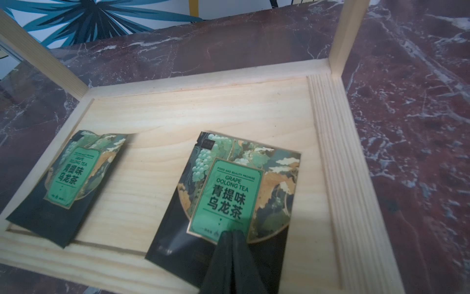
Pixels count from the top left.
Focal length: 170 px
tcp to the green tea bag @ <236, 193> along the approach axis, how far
2.2 cm
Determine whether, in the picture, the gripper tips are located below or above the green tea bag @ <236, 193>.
below
